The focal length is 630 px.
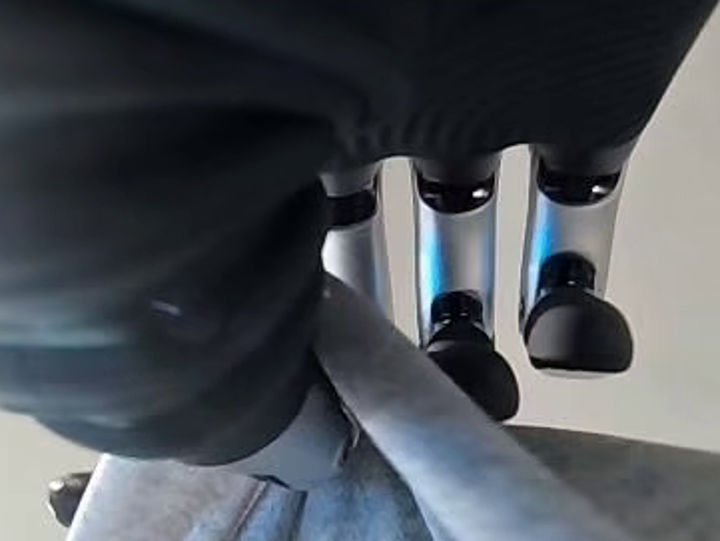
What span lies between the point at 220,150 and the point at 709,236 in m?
0.507

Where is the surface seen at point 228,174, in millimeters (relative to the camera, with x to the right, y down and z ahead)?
(-13, -9, 65)

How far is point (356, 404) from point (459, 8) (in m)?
0.064

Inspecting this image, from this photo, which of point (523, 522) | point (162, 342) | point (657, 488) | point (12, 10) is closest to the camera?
point (12, 10)

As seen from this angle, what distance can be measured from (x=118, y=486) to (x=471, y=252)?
0.095m

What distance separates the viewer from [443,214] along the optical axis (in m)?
0.149

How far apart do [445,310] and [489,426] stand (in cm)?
5.5

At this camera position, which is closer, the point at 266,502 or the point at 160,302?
the point at 160,302

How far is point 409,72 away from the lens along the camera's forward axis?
7.8 centimetres

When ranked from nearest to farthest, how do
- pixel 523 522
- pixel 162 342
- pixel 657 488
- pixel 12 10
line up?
pixel 12 10, pixel 162 342, pixel 523 522, pixel 657 488

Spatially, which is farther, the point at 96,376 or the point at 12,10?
the point at 96,376

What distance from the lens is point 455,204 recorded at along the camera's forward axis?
0.145m

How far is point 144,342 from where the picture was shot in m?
0.068

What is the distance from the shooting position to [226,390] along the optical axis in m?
0.078

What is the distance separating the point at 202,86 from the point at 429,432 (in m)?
0.066

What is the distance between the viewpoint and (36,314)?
0.209ft

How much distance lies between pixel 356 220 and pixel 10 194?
95mm

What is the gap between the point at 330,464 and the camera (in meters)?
0.117

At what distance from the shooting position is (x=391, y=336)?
11.4 cm

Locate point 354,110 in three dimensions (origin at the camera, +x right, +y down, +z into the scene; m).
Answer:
(-0.001, -0.019, 0.079)

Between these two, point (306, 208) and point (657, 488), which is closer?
point (306, 208)

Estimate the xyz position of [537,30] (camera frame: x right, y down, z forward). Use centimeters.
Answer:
(2.0, -2.7, 7.5)

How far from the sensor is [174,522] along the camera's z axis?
121 mm
